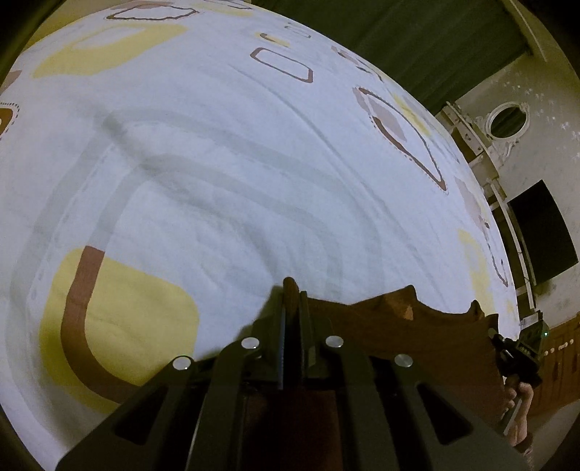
**Find a patterned bedsheet and give the pixel.**
[217, 163]

**In terms of depth, which comes first from the camera: the small brown garment at pixel [410, 326] or the spot at [438, 95]?**
The small brown garment at pixel [410, 326]

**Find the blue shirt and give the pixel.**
Blue shirt not found

